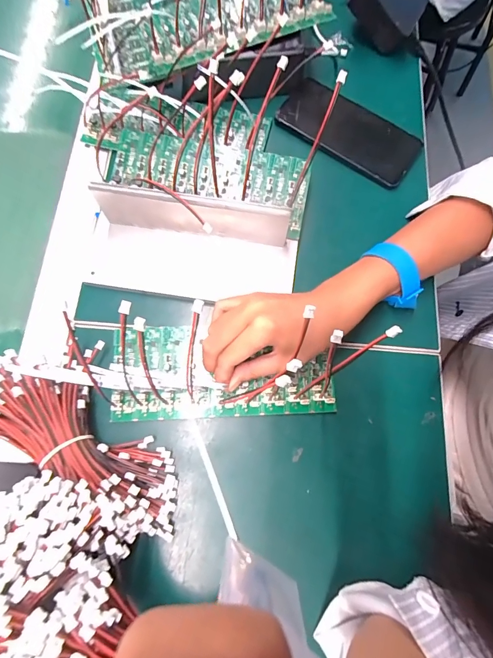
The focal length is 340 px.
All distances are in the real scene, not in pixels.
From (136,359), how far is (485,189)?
370 millimetres

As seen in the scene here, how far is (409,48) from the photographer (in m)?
0.404

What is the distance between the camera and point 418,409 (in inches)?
12.25

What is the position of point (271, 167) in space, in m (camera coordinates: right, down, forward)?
(0.025, -0.162, 0.347)

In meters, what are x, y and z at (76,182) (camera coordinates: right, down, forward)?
(-0.185, -0.160, 0.375)

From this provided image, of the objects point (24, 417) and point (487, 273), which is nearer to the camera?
point (24, 417)

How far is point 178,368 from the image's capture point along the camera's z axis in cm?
31.2

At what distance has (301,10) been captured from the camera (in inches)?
13.71

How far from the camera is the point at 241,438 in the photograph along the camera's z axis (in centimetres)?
30.3

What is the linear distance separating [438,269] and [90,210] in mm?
346

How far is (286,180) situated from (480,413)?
308 mm

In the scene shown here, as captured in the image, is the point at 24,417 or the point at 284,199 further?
the point at 284,199

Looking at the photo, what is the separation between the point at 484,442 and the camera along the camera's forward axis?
1.116ft

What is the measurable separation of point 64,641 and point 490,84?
71.13 inches

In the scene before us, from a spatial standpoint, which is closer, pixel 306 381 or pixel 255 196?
pixel 306 381

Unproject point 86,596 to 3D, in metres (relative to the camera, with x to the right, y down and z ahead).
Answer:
(-0.098, 0.164, 0.211)

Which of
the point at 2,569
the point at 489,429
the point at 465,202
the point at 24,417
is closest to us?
the point at 2,569

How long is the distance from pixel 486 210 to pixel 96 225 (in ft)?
1.187

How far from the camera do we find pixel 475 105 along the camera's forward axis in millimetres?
1297

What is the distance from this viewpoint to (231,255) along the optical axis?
1.105 ft

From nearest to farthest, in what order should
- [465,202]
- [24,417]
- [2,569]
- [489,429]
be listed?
[2,569]
[24,417]
[465,202]
[489,429]

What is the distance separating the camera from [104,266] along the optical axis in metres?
0.335

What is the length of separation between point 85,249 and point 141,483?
226 millimetres
